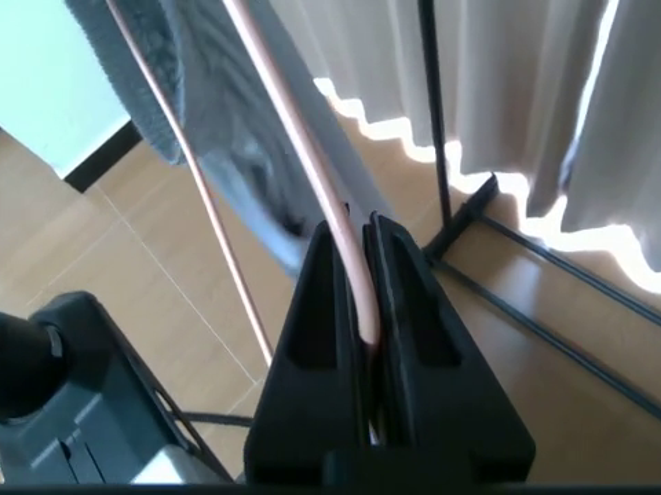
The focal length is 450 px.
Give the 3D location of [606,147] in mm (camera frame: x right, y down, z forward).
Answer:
(462, -167, 741)

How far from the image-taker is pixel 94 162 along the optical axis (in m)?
1.77

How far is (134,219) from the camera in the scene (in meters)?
1.59

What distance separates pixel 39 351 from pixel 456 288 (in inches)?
34.14

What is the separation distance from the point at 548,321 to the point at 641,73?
1.741 feet

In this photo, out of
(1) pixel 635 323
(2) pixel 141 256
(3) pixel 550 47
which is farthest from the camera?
(2) pixel 141 256

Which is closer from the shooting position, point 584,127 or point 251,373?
point 584,127

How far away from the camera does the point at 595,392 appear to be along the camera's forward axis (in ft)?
2.86

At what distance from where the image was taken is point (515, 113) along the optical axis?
0.81 m

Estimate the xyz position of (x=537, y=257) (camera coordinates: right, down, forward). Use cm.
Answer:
(47.0, 2.3, 100.9)

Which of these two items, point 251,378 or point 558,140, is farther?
point 251,378

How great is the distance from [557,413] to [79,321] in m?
0.87

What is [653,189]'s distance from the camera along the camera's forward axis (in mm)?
762

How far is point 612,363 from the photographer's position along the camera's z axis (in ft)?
2.89

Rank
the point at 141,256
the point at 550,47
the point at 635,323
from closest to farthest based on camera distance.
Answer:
the point at 550,47 → the point at 635,323 → the point at 141,256

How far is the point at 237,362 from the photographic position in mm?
1193

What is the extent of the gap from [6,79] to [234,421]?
134.1 centimetres

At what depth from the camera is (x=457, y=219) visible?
1.07 m

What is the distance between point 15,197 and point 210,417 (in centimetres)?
144.2

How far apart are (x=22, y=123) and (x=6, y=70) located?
184mm

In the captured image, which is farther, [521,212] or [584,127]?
[521,212]

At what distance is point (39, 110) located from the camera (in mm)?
1567

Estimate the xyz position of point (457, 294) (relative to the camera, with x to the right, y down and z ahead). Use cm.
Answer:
(29.9, 11.2, 104.5)
